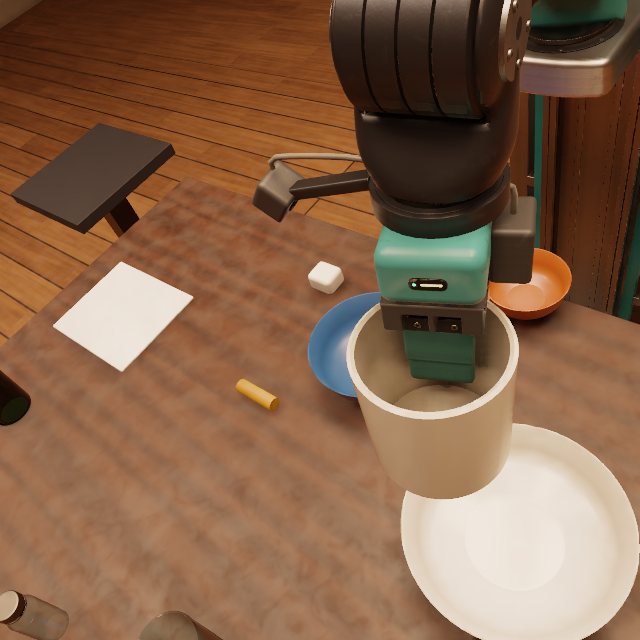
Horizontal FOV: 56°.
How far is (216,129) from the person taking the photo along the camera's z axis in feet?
9.59

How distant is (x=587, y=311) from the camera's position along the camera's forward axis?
853 mm

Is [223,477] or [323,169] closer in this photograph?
[223,477]

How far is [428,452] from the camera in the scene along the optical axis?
1.019ft

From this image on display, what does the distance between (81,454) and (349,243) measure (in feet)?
1.83

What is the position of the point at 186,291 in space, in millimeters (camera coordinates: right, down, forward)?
(-242, -52, 1097)

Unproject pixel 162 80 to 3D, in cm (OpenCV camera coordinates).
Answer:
(-88.9, -135.1, 340.9)

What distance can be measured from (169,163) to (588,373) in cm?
244.0

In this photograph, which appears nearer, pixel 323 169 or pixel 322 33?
pixel 323 169

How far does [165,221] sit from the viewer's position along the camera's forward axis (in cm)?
124.8

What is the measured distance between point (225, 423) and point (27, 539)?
319 mm

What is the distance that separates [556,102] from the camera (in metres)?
1.01

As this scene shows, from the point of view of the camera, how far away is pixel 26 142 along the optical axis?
336.3cm

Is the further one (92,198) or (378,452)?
(92,198)

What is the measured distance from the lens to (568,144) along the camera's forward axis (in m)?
1.10

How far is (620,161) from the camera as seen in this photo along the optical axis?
3.474 ft

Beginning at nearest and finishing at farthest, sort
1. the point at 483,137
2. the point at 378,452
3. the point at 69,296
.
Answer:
the point at 483,137 → the point at 378,452 → the point at 69,296

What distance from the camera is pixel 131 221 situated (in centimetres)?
188.1

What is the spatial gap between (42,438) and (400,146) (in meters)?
0.88

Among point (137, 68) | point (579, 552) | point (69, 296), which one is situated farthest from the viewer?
point (137, 68)

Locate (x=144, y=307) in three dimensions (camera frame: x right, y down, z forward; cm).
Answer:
(-31.7, -2.3, 109.0)

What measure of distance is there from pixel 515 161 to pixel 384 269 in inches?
40.18

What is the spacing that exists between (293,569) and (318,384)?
0.866 feet
